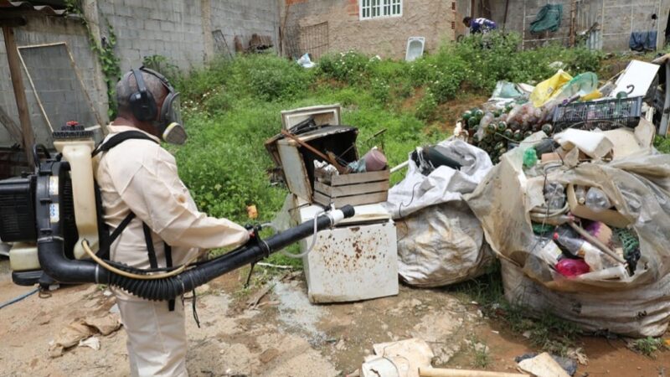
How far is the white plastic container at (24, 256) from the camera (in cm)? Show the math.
Endpoints: (9, 256), (38, 256)
True size ~ 12.0 cm
Size in pixels = 38 - 9 = 29 px
Focal length ~ 430 px
Depth = focal length * true size / size in pixels = 430 * 12.0 / 29 = 177.9 cm
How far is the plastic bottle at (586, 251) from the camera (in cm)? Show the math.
Endpoints: (555, 232), (607, 268)
True size ~ 38.0 cm
Size in pixels = sqrt((607 - 555)**2 + (268 - 232)**2) = 63 px
Depth = focal length * true size / size in pixels = 430 * 38.0 / 63 = 259.4 cm
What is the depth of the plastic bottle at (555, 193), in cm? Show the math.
Endpoints: (554, 181), (554, 209)
True size ~ 18.3 cm
Size in pixels = 209 - 181 = 28 px
Depth = focal length * true size / size in pixels = 430 * 18.3 / 28 = 281.0 cm
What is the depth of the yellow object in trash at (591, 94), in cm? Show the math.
Endpoints: (579, 99), (602, 93)
True size ~ 26.3 cm
Size in pixels = sqrt((602 - 579)**2 + (99 - 93)**2) = 24 px
Depth = focal length * true size / size in pixels = 430 * 26.3 / 24 = 471.2 cm
